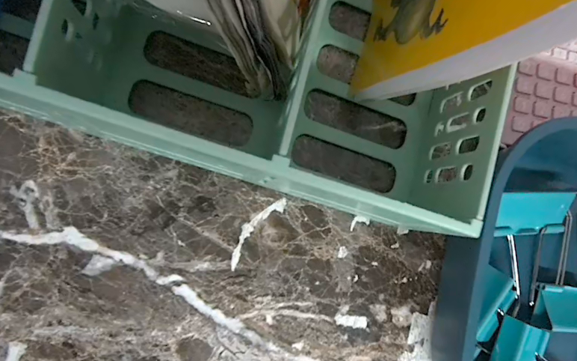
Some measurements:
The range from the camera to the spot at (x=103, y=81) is 10 inches.
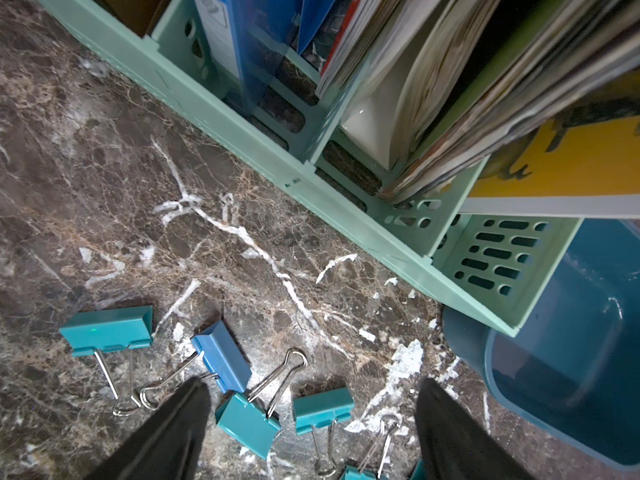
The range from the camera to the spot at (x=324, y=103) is 8 inches.
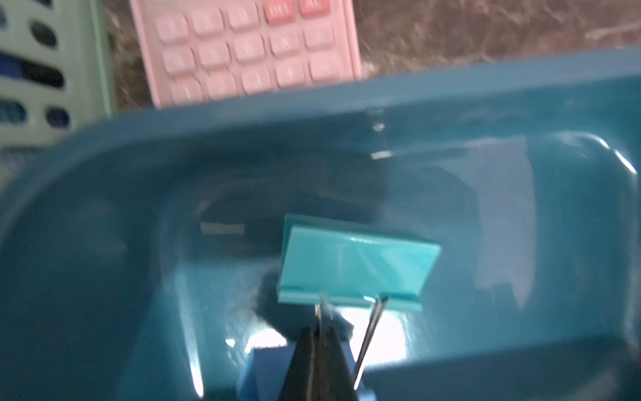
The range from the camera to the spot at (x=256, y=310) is 5 inches.
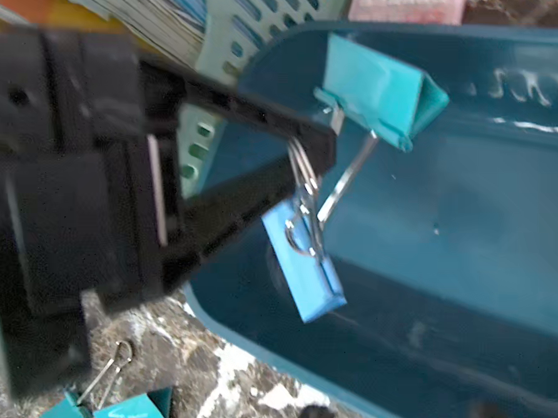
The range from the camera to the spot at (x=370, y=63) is 6 inches.
